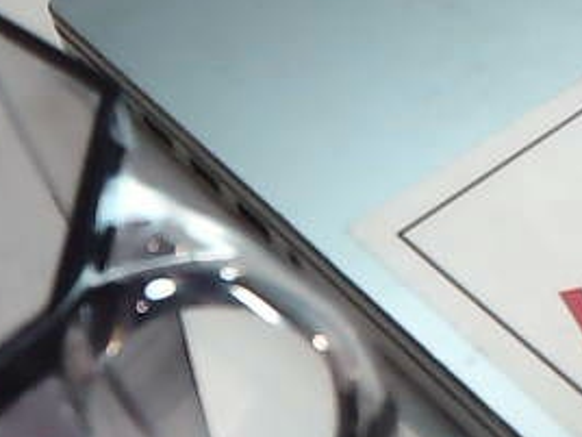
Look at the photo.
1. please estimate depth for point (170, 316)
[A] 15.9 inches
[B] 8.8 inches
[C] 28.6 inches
B
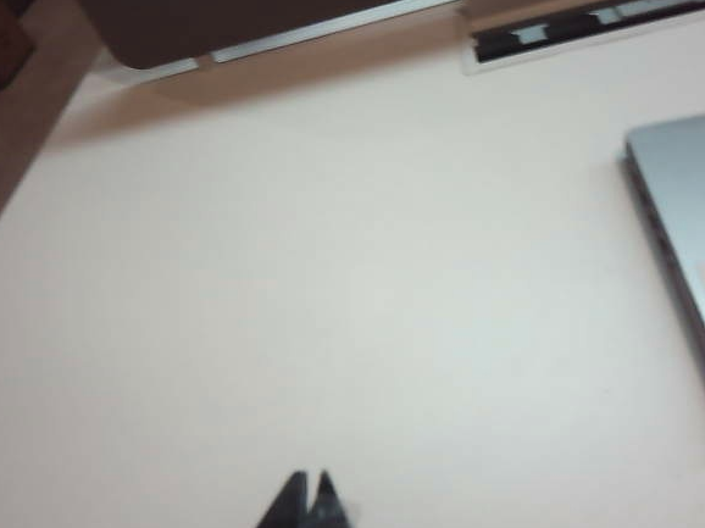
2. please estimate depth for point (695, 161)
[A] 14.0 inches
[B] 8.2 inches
A
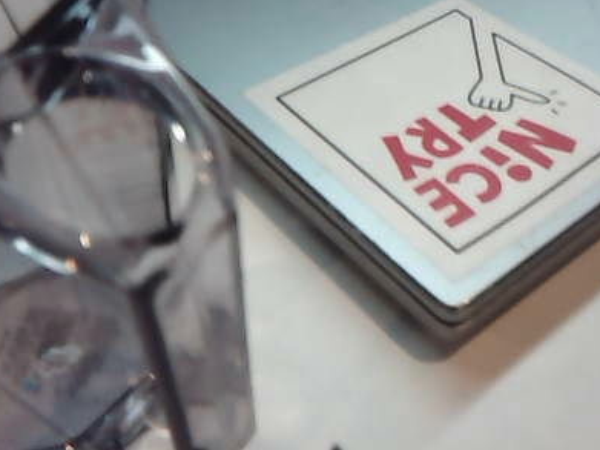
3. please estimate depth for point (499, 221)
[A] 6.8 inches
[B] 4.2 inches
A
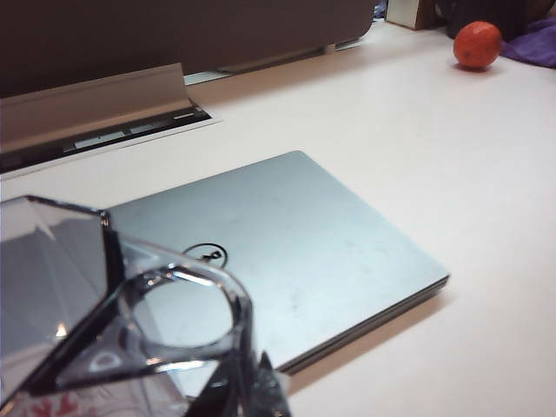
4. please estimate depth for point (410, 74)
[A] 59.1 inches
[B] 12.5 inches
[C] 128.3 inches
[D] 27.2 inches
D
